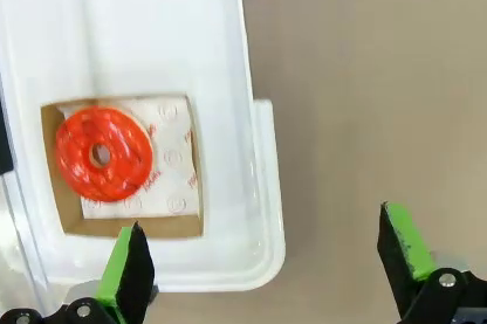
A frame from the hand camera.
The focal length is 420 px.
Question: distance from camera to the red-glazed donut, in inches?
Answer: 14.2 inches.

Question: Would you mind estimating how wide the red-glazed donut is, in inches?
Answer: 3.5 inches.

